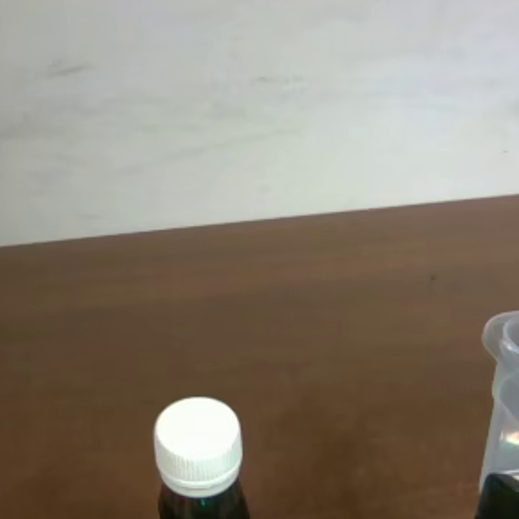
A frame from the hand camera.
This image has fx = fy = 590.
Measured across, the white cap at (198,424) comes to 3 cm.
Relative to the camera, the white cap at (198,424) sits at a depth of 20 cm.
